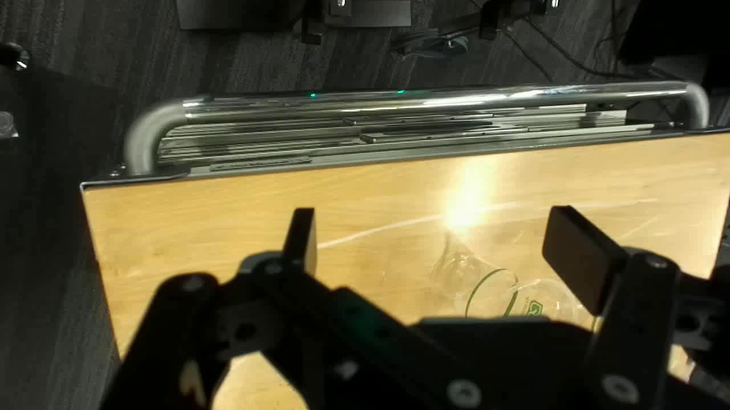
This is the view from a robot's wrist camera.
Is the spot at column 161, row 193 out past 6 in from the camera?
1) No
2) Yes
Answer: 2
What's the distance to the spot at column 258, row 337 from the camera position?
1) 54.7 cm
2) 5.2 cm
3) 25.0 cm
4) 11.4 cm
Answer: 4
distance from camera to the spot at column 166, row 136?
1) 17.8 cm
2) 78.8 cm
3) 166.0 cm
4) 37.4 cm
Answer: 4
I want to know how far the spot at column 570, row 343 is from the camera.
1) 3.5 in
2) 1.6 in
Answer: 1
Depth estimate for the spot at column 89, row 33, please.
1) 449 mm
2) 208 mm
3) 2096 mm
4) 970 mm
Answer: 4
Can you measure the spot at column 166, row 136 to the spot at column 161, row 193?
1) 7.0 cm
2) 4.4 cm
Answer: 1
